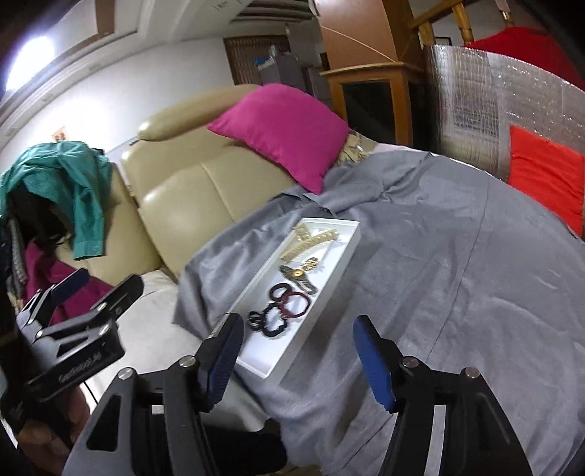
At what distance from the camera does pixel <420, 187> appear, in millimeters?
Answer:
Approx. 581 mm.
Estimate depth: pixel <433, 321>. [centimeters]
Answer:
Approx. 29.3 cm.
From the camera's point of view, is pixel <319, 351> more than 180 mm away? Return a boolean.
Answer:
True
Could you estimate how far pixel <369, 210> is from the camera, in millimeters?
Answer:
Approx. 569 mm.
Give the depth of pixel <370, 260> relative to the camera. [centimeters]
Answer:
Approx. 41.9 cm.
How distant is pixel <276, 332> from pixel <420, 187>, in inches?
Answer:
Approx. 22.6 in.
